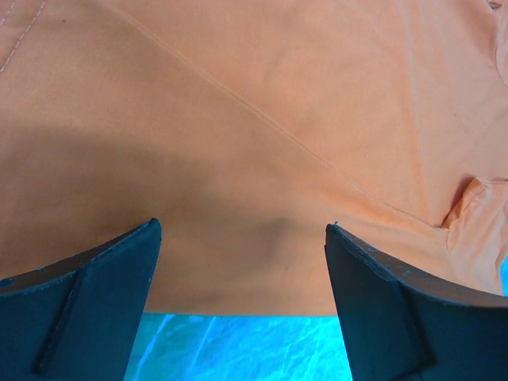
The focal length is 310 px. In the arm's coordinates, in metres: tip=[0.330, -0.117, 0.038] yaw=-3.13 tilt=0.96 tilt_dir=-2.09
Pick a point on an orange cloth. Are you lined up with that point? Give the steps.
Orange cloth: pixel (255, 123)
Where the gripper would land if it went straight down: (212, 220)
Error right in the picture ≈ 0.027 m
Error up in the picture ≈ 0.055 m
Picture right, in the arm's axes = (cos(yaw), sin(yaw)) = (cos(-3.13), sin(-3.13)) = (-1.000, -0.012)
Picture up, in the arm's axes = (-sin(yaw), cos(yaw)) = (0.012, -1.000)
Move = error right × picture right + error up × picture up = 0.027 × (-1.000, -0.012) + 0.055 × (0.012, -1.000) = (-0.026, -0.055) m
New position = tip + move = (0.330, -0.117) + (-0.026, -0.055) = (0.304, -0.172) m
Length of the move = √((-0.026)² + (-0.055)²) = 0.061 m
Lined up (within 0.02 m)? 0.061 ≥ 0.02, so no
